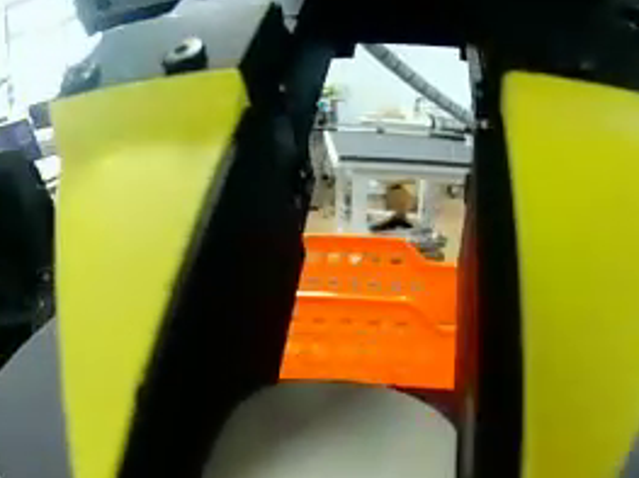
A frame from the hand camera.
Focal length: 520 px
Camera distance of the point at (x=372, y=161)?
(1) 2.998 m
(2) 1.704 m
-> 2
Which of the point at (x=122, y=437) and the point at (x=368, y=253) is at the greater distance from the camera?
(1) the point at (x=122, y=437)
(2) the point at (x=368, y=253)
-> 2
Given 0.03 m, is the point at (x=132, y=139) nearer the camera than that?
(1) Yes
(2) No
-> 2
